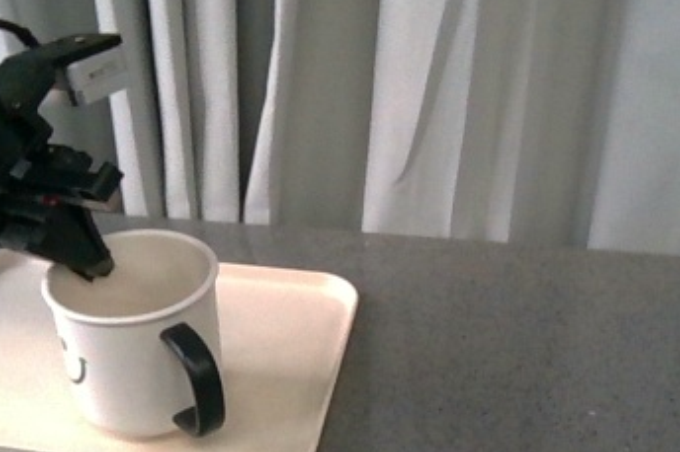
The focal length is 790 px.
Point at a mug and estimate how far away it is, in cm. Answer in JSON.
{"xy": [139, 328], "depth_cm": 39.1}
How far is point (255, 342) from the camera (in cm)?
54.0
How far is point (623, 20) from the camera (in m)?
0.55
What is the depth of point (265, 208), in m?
0.68
